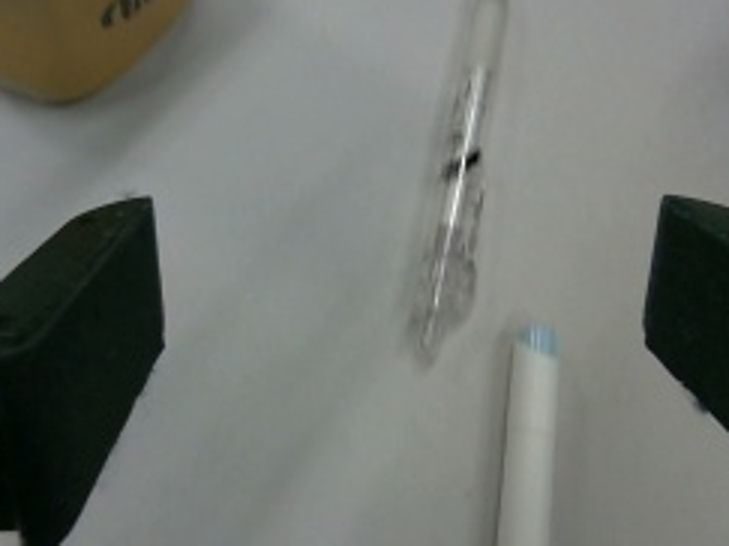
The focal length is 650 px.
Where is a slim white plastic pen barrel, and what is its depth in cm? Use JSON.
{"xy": [532, 376], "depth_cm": 18.0}
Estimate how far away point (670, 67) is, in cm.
24.3
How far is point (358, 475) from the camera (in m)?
0.168
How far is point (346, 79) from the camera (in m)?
0.221
